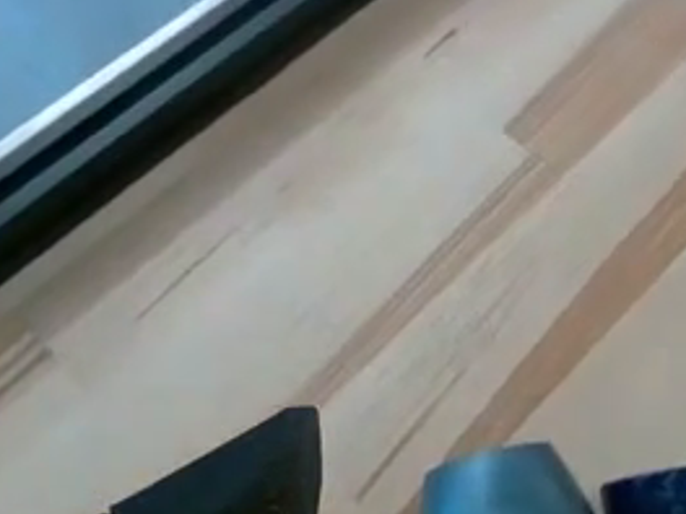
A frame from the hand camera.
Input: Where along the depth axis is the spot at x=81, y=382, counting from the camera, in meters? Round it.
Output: The spot at x=81, y=382 has a depth from the camera of 0.25 m.
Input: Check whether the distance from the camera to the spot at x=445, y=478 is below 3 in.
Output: No.
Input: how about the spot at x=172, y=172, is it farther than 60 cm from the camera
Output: No.
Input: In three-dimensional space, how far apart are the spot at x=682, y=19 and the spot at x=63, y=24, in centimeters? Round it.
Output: Going straight from the spot at x=682, y=19 to the spot at x=63, y=24 covers 138 cm.
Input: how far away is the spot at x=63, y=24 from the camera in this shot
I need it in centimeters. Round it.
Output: Seen from the camera, the spot at x=63, y=24 lies at a depth of 151 cm.
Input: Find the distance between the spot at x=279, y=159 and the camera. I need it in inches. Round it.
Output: Looking through the camera, the spot at x=279, y=159 is about 11 in away.
